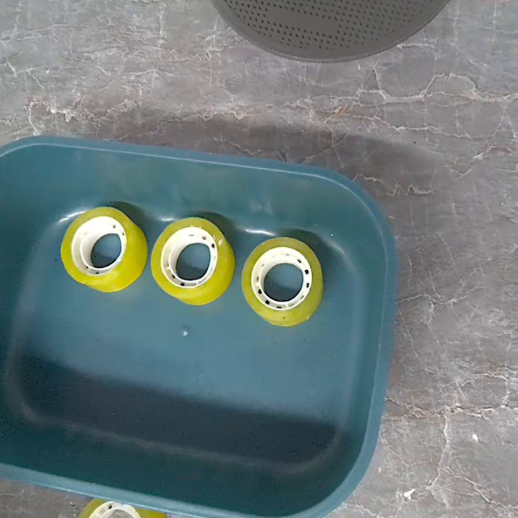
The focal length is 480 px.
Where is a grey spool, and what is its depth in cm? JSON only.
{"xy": [314, 24], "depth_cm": 33.7}
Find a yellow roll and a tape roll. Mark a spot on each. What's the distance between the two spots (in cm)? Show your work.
Yellow roll: pixel (104, 221), depth: about 30.5 cm
Tape roll: pixel (285, 313), depth: about 27.9 cm
Gap in the image plane: about 12.8 cm
Depth gap = 30.5 - 27.9 = 2.6 cm
Total distance = sqrt(gap in the image plane^2 + depth gap^2) = sqrt(12.8^2 + 2.6^2) = 13.1 cm
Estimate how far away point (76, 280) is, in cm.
29.7
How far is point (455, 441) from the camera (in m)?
0.275
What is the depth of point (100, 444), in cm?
28.8
